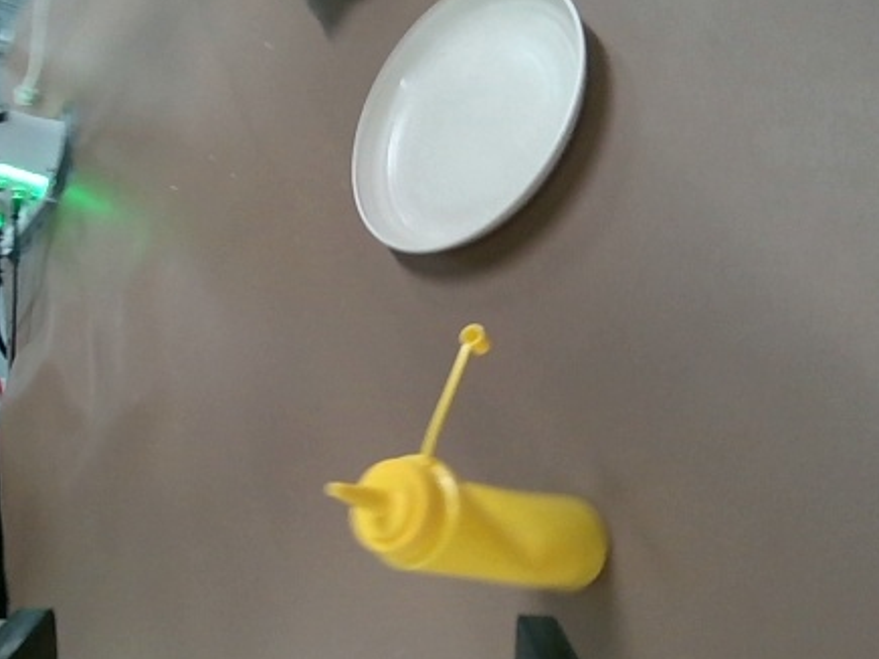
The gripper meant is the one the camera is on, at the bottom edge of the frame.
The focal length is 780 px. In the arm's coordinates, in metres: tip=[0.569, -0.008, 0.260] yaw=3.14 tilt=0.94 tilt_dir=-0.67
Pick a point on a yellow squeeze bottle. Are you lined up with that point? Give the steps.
Yellow squeeze bottle: at (427, 520)
Spot straight below the gripper: (766, 647)
Offset right in the image ≈ -0.068 m
Offset up in the image ≈ 0.048 m
Image right, in the arm's axes = (cos(yaw), sin(yaw)) = (cos(3.14), sin(3.14)) = (-1.000, 0.002)
Image up, in the arm's axes = (-sin(yaw), cos(yaw)) = (-0.002, -1.000)
Move = offset right · image right + offset up · image up = -0.068 · (-1.000, 0.002) + 0.048 · (-0.002, -1.000) = (0.068, -0.048) m
New position = tip + move = (0.569, -0.008) + (0.068, -0.048) = (0.637, -0.056) m
Distance to move = √(0.068² + (-0.048)²) = 0.083 m
Lined up (within 0.02 m)? 0.083 ≥ 0.02, so no
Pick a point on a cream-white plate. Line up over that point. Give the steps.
Cream-white plate: at (471, 110)
Spot straight below the gripper: (766, 647)
Offset right in the image ≈ -0.116 m
Offset up in the image ≈ 0.352 m
Image right, in the arm's axes = (cos(yaw), sin(yaw)) = (cos(3.14), sin(3.14)) = (-1.000, 0.002)
Image up, in the arm's axes = (-sin(yaw), cos(yaw)) = (-0.002, -1.000)
Move = offset right · image right + offset up · image up = -0.116 · (-1.000, 0.002) + 0.352 · (-0.002, -1.000) = (0.115, -0.352) m
New position = tip + move = (0.569, -0.008) + (0.115, -0.352) = (0.684, -0.360) m
Distance to move = √(0.115² + (-0.352)²) = 0.370 m
Lined up already (within 0.02 m)? 0.370 ≥ 0.02, so no
